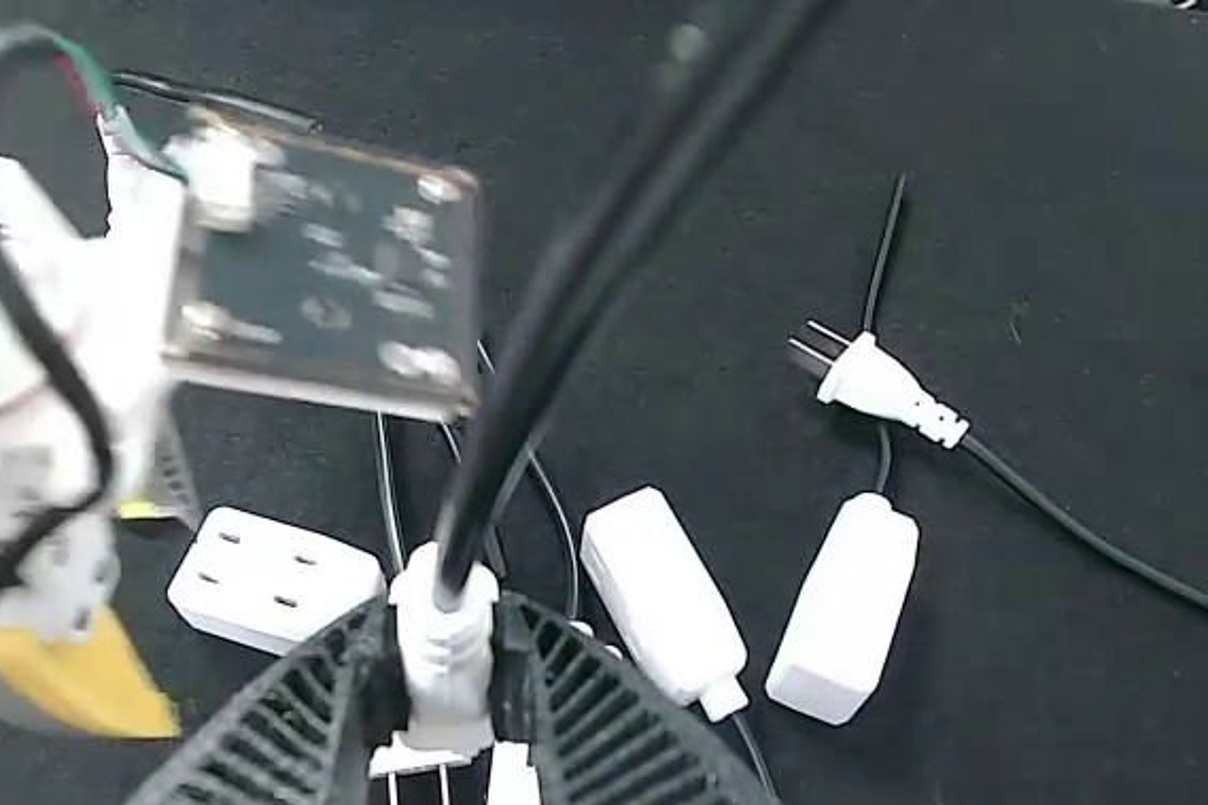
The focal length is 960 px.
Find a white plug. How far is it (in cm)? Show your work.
Position in the image: (841, 625)
Edges: (810, 714), (890, 503)
Size in the image = √((890 − 810)² + (714 − 503)²) = 226 px
True size ≈ 5.5 cm
Depth = focal length × true size / size in the image = 960 × 5.5 / 226 = 23.4 cm
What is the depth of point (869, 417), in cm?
27.4
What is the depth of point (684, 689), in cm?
22.1
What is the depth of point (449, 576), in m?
0.111
